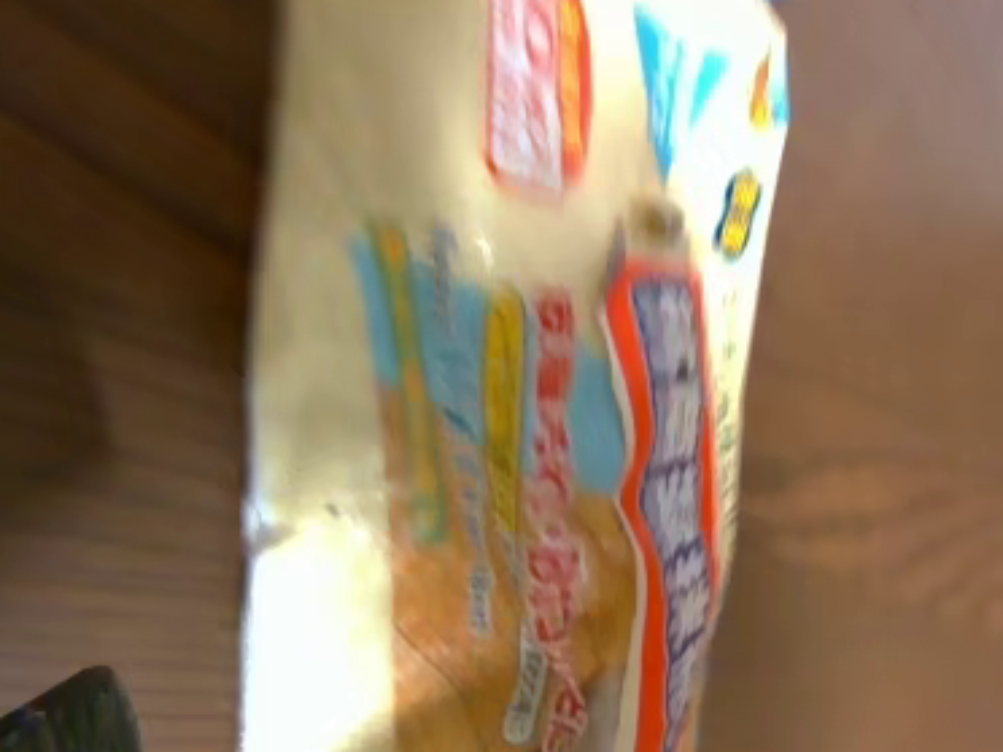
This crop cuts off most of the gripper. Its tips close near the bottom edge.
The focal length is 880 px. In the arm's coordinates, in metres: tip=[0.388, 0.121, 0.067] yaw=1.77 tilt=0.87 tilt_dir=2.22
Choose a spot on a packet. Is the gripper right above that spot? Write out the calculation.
Packet: pixel (459, 524)
Where the gripper would land: (241, 590)
Offset right in the image ≈ 0.035 m
Offset up in the image ≈ 0.007 m
Image right, in the arm's axes = (cos(yaw), sin(yaw)) = (cos(1.77), sin(1.77)) = (-0.198, 0.980)
Image up, in the arm's axes = (-sin(yaw), cos(yaw)) = (-0.980, -0.198)
Move = offset right * image right + offset up * image up = 0.035 * (-0.198, 0.980) + 0.007 * (-0.980, -0.198) = (-0.014, 0.033) m
Target = tip + move = (0.388, 0.121) + (-0.014, 0.033) = (0.374, 0.154) m
Distance to move = sqrt((-0.014)^2 + 0.033^2) = 0.036 m
Lined up (within 0.02 m)? 0.036 >= 0.02, so no
